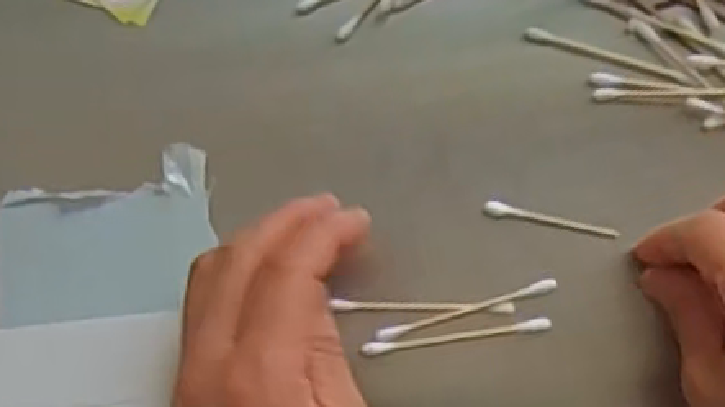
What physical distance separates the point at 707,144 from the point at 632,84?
39mm

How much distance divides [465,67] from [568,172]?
60mm

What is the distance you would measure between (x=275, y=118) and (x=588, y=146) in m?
0.128

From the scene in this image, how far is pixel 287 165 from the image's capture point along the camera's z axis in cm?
42.7

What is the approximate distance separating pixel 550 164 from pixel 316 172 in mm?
95

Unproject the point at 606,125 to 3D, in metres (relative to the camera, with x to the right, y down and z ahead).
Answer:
(0.099, -0.032, 0.426)

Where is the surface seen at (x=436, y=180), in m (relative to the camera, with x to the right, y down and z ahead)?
(0.030, -0.009, 0.423)

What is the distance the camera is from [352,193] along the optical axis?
1.382 feet

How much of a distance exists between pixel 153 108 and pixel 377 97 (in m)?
0.092

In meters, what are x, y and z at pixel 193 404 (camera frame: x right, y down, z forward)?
(-0.055, 0.066, 0.348)

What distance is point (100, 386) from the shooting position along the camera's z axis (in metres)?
0.407

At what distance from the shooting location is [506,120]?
0.426 m

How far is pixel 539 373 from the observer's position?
0.404 meters

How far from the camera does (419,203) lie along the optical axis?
42.0cm

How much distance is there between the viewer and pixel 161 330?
412 mm

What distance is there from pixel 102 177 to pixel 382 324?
128 mm

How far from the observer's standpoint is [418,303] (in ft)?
1.344

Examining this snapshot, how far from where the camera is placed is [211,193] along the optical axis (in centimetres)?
42.5
